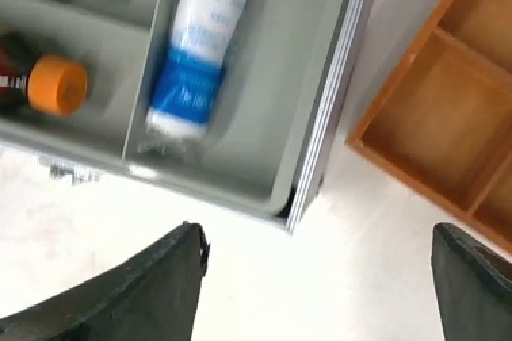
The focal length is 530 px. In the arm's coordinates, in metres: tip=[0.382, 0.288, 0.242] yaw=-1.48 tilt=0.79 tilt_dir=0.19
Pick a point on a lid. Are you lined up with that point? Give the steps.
Lid: pixel (57, 80)
Spot straight below the gripper: (349, 164)
Offset right in the image: about -0.144 m
Offset up in the image: about 0.052 m
Image right, in the arm's axes = (cos(yaw), sin(yaw)) = (cos(-1.48), sin(-1.48)) = (0.091, -0.996)
Image up, in the arm's axes = (-sin(yaw), cos(yaw)) = (0.996, 0.091)
Move = offset right * image right + offset up * image up = -0.144 * (0.091, -0.996) + 0.052 * (0.996, 0.091) = (0.039, 0.148) m
New position = tip + move = (0.382, 0.288) + (0.039, 0.148) = (0.421, 0.436) m
Distance to move = sqrt(0.039^2 + 0.148^2) = 0.153 m
Lined up (within 0.02 m)? 0.153 >= 0.02, so no
